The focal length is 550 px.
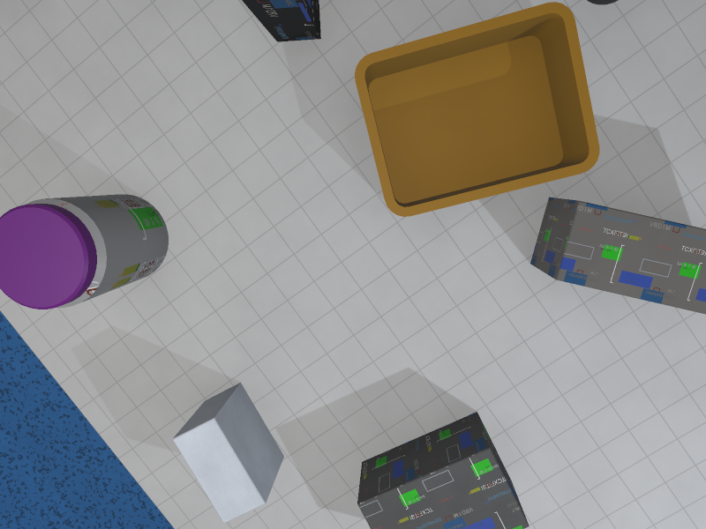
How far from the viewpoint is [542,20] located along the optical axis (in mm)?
409

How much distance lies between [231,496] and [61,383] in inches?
8.45

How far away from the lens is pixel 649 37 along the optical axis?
450 millimetres

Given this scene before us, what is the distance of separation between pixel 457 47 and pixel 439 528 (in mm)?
386

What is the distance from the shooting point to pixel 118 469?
52.09 inches

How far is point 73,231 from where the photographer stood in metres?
0.369

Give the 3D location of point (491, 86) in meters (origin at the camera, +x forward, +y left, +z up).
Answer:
(0.462, -0.115, 0.149)

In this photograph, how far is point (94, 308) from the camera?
1.709 feet

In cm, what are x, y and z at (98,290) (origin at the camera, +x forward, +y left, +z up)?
(40.1, 18.5, -1.9)

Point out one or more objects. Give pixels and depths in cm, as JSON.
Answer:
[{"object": "jar", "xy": [78, 248], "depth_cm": 37.1}, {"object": "box", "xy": [230, 452], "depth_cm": 44.7}]

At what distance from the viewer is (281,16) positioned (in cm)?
40.0

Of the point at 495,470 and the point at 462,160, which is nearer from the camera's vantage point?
the point at 495,470

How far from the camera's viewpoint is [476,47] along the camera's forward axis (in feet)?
1.461

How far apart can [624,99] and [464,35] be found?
0.159m

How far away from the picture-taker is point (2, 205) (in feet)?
1.680

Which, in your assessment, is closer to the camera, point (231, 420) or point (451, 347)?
point (231, 420)

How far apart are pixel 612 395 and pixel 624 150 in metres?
0.217

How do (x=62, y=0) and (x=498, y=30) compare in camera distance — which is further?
(x=62, y=0)
